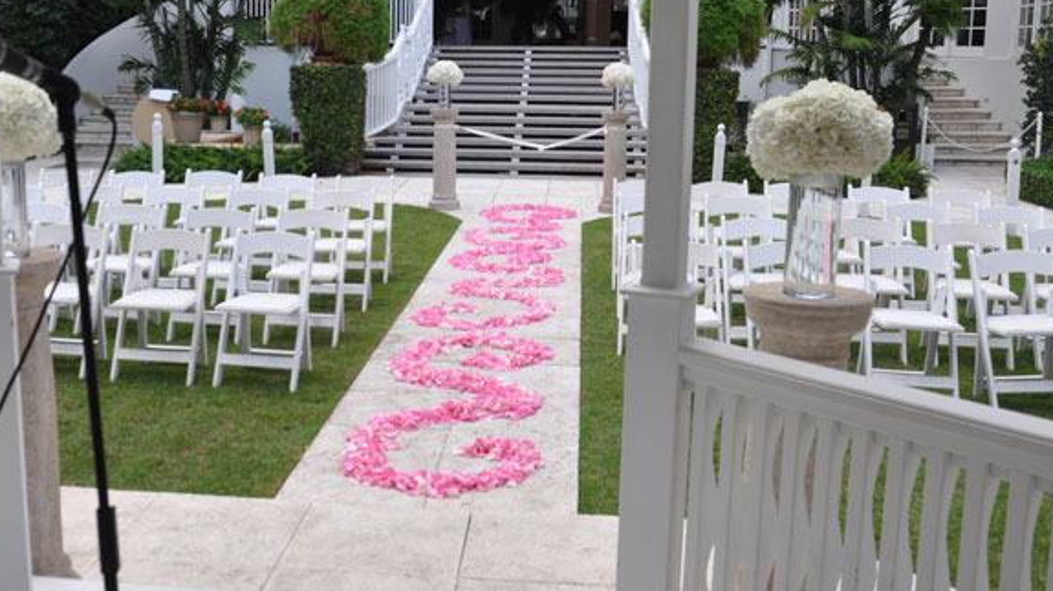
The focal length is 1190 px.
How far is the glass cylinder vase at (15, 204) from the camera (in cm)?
442.6
